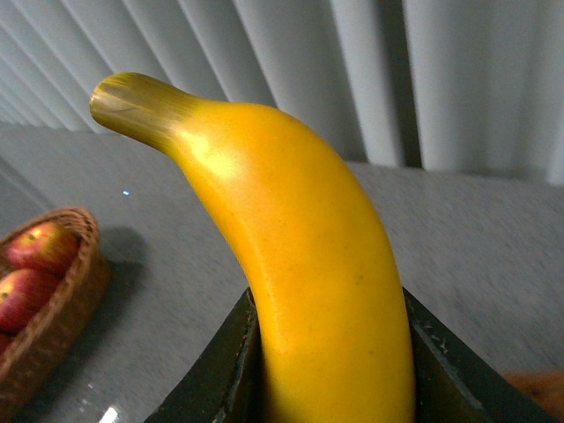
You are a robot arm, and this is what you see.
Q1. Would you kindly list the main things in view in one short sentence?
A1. I can see a yellow banana held in a dark gripper, a basket of red apples, a grey surface and a pale ridged backdrop.

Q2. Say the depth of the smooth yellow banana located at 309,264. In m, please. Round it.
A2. approximately 0.07 metres

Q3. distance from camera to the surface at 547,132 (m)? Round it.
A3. approximately 0.30 metres

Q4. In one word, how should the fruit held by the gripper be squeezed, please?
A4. Gently

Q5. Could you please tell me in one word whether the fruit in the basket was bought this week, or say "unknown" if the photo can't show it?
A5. Unknown

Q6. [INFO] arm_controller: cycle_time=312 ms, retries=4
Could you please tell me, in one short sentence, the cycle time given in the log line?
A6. The cycle time in the log line is 312 ms.

